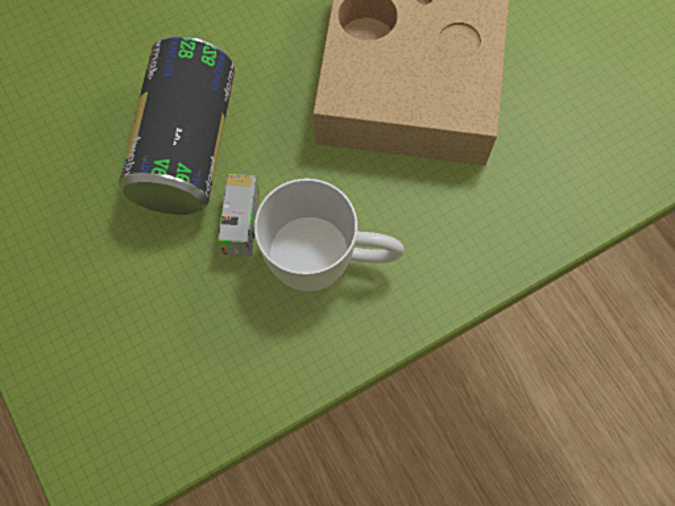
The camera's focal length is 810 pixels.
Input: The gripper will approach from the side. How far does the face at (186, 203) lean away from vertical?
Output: 0°
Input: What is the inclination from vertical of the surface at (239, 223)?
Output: 90°
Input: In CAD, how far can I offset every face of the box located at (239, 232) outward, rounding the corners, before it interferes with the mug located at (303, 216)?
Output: 1 cm
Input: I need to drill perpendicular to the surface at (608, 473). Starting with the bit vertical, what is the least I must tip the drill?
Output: 0°
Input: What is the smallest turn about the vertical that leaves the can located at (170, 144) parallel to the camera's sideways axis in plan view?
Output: 83°
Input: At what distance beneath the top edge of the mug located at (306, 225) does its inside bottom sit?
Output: 6 cm
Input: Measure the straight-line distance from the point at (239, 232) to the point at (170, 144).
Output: 8 cm
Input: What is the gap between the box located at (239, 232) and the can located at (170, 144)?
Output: 1 cm
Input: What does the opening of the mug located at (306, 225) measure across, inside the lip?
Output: 7 cm
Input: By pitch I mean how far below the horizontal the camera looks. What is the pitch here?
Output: 70°
